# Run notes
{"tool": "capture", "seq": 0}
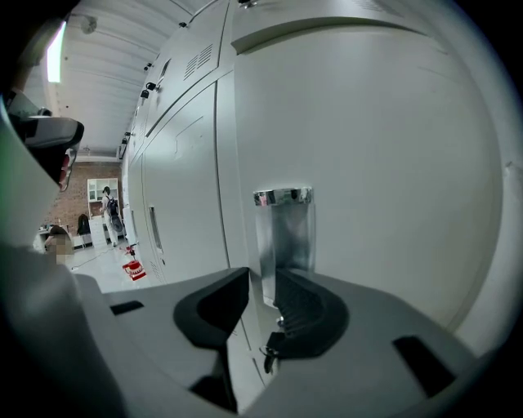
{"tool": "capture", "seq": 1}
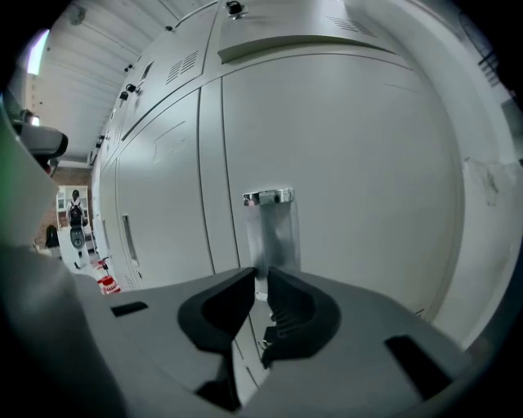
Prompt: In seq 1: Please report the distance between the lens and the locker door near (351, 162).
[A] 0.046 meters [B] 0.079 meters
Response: [B]

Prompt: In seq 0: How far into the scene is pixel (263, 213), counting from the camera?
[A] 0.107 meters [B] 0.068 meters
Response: [A]

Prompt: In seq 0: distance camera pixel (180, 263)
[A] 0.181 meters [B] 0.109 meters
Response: [A]

